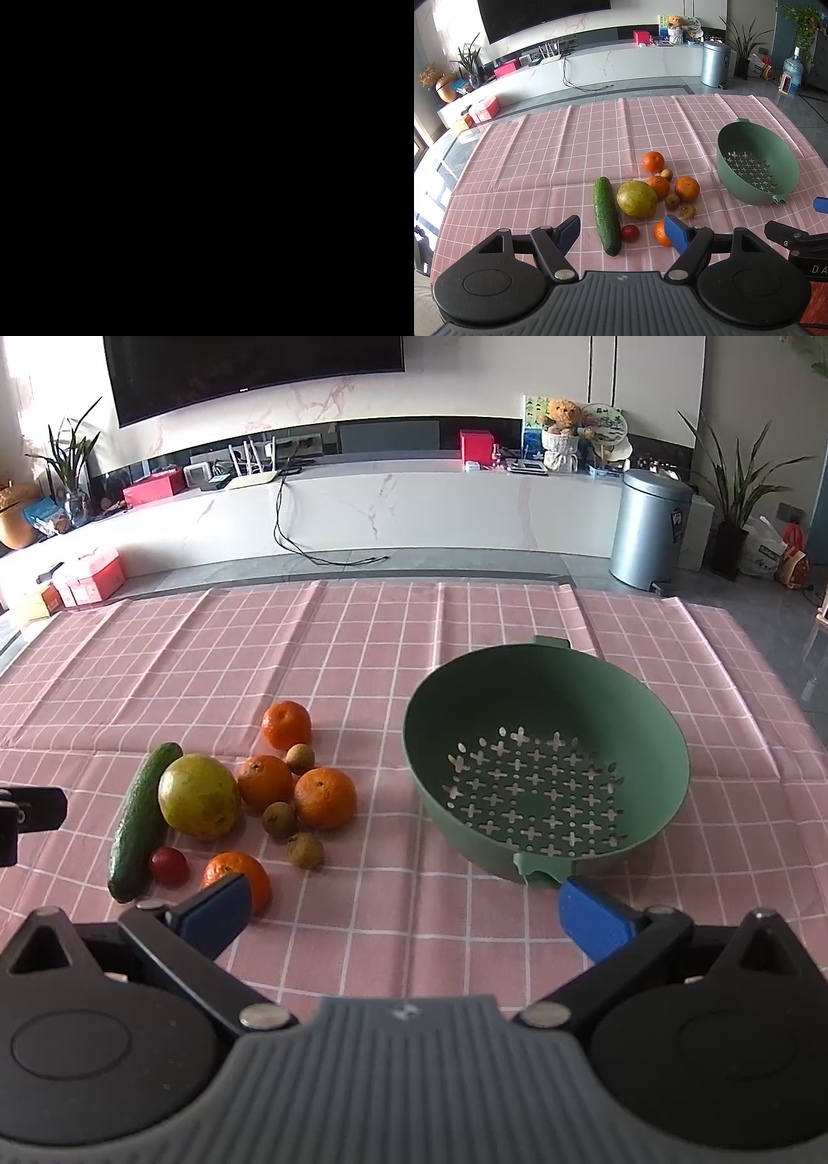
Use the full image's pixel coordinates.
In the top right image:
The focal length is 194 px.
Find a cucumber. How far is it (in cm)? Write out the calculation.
Pixel: (606, 215)
Edges: (595, 219), (618, 214)
Span in pixels = √((618 − 595)² + (219 − 214)²) = 24 px
True span ≈ 3.8 cm
Depth = focal length × true span ÷ span in pixels = 194 × 3.8 ÷ 24 = 30.7 cm
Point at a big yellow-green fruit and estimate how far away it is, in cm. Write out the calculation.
Pixel: (637, 198)
Edges: (616, 193), (656, 204)
Span in pixels = √((656 − 616)² + (204 − 193)²) = 41 px
True span ≈ 6.8 cm
Depth = focal length × true span ÷ span in pixels = 194 × 6.8 ÷ 41 = 32.2 cm
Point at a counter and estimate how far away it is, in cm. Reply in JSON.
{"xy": [543, 144], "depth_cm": 49.6}
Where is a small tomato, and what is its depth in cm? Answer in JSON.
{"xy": [630, 233], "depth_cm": 29.8}
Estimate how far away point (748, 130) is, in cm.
36.2
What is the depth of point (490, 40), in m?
1.18
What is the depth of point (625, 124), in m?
0.51
